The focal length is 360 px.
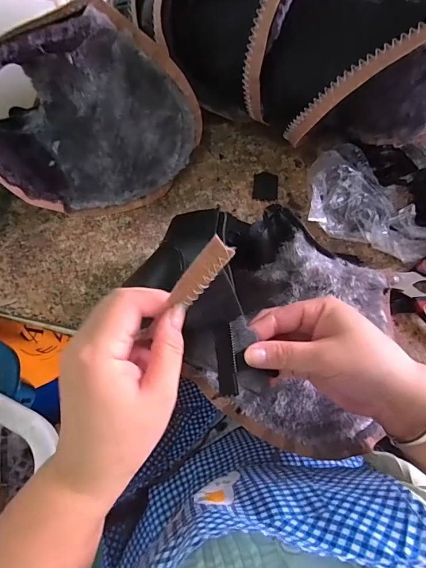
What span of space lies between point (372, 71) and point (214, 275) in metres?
0.216

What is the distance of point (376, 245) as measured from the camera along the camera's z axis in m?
0.380

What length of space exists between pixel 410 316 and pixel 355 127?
229 millimetres

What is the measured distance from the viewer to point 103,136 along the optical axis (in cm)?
39.1

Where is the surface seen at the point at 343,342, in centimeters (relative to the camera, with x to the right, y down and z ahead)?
(8.7, 3.9, 24.0)

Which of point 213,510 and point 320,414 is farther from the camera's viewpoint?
point 320,414

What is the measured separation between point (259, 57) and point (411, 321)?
0.949ft

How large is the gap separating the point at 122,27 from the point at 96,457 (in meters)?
0.375

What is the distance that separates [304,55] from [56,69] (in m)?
0.247

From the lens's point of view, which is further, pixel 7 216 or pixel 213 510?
pixel 7 216

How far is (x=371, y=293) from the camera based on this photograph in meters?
0.345

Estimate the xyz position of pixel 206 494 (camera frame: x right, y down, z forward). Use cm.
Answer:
(-0.4, 14.9, 25.6)

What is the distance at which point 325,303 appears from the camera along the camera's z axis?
261 millimetres

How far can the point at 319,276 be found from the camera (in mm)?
329

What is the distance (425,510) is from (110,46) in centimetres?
44.0

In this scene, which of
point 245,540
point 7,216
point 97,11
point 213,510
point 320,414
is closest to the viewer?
point 245,540

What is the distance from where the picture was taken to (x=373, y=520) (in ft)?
0.646

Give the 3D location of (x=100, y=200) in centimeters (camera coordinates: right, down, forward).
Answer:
(-12.7, -9.4, 40.7)

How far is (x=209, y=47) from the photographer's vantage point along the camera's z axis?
0.376 metres

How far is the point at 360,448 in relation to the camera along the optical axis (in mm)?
306

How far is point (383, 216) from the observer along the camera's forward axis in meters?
0.379

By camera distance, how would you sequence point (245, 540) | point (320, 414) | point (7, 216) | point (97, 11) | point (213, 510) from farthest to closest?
point (7, 216) > point (97, 11) > point (320, 414) > point (213, 510) > point (245, 540)
